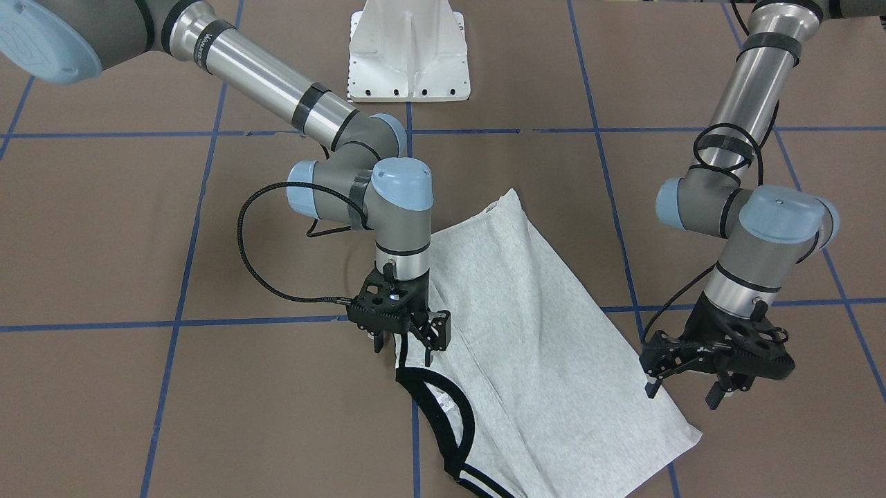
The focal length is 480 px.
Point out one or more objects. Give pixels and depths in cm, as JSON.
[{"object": "grey cartoon print t-shirt", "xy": [550, 406], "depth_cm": 77.0}]
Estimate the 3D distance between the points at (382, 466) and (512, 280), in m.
0.375
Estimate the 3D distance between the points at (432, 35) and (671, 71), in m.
0.567
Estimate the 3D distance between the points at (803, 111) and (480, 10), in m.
0.773
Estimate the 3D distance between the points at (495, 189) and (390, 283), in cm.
39.4
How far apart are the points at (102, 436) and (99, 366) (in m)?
0.113
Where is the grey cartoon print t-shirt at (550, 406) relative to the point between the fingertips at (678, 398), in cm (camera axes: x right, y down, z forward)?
-17.0, 3.5, 7.4
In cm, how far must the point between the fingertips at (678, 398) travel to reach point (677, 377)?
12.7
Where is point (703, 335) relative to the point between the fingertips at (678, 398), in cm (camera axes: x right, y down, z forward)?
-0.8, -10.7, -8.3
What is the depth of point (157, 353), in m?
0.786
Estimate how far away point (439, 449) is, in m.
0.749
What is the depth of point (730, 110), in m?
0.708
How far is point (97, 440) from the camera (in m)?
0.731
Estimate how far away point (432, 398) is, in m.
0.775
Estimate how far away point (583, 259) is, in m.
0.893
